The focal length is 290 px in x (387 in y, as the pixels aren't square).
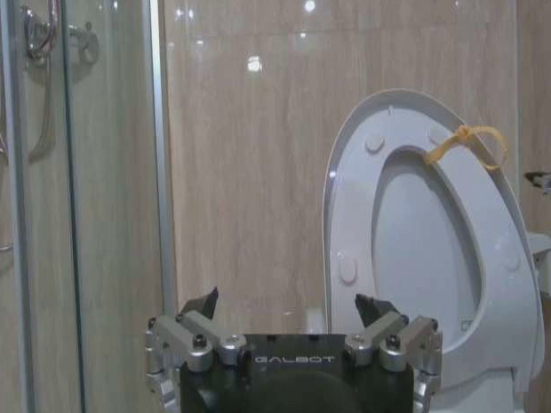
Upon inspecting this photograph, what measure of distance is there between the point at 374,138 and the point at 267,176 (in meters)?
0.36

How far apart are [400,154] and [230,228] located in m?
0.50

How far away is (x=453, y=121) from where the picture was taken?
0.60 m

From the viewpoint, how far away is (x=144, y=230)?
79.4 cm

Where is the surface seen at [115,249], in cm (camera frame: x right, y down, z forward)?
(-36.0, 7.2, 65.0)

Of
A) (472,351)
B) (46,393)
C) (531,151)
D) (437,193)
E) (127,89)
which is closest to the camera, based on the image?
(46,393)

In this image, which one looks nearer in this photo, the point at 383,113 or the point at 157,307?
the point at 383,113

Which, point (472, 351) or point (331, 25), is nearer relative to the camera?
point (472, 351)

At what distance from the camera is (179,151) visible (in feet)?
2.93

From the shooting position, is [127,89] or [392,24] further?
[392,24]

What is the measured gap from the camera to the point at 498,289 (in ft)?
1.68

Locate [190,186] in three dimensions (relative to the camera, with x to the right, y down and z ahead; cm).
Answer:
(-26.0, -4.6, 88.5)

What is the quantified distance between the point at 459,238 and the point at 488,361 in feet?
0.57

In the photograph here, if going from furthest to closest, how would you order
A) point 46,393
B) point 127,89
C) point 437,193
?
1. point 127,89
2. point 437,193
3. point 46,393

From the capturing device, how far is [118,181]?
2.201ft

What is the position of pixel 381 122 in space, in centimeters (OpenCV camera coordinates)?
(22.6, -13.5, 61.8)

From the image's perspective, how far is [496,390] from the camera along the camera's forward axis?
0.53m

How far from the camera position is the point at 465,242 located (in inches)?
22.29

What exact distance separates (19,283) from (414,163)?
710 millimetres

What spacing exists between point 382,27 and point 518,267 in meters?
0.62

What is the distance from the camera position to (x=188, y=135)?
891mm

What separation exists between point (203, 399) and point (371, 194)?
49.5 cm

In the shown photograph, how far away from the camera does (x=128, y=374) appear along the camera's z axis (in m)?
0.70
